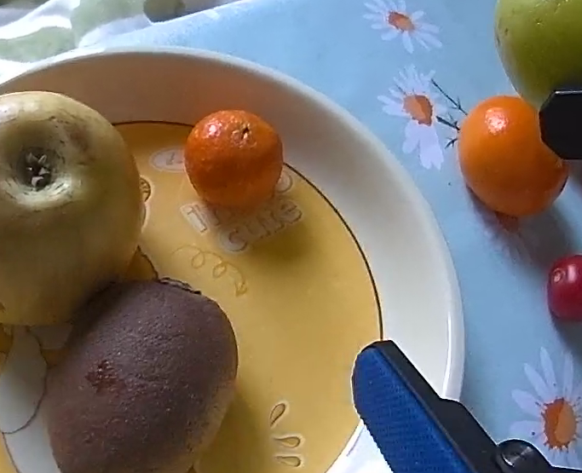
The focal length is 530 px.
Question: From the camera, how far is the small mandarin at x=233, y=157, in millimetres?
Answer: Roughly 176 mm.

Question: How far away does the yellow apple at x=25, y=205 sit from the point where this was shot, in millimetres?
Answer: 117 mm or so.

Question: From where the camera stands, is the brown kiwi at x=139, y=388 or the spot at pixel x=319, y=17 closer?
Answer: Pretty sure it's the brown kiwi at x=139, y=388.

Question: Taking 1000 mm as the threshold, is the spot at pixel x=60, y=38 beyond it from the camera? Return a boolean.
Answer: false

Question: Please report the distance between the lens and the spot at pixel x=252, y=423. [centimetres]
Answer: Around 16.3 cm.

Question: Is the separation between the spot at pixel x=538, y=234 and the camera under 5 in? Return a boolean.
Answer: false

